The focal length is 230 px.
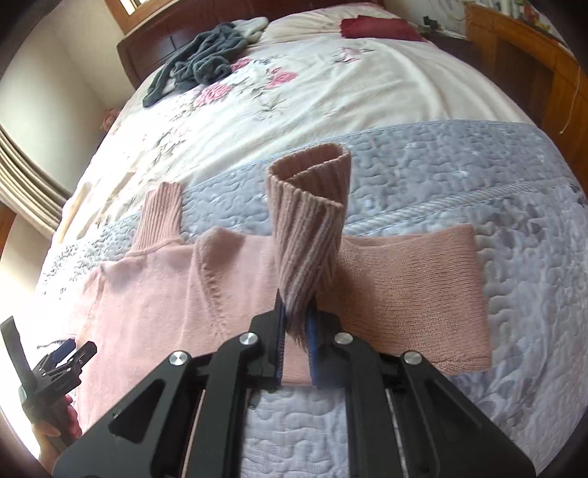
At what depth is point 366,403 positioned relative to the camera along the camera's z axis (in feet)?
0.156

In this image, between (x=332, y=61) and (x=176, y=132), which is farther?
(x=176, y=132)

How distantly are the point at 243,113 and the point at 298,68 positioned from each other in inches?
8.98

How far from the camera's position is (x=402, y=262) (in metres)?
0.177

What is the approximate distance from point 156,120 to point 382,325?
91.7cm

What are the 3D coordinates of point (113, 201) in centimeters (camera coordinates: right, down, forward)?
(-51.9, -11.3, 48.5)

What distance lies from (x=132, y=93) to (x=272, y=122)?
1.682 meters

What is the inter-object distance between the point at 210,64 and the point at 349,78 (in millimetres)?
558

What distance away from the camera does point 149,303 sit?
0.955 ft

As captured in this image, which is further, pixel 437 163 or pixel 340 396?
pixel 437 163

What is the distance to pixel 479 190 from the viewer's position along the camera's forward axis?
0.195 m

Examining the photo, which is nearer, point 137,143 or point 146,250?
point 146,250

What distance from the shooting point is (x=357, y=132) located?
0.302m

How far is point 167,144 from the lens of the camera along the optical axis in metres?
0.525

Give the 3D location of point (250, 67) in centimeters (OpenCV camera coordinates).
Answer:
(-15.1, -59.0, 58.7)

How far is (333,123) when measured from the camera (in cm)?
32.9

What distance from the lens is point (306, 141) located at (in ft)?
1.078

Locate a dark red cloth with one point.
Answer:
(378, 27)
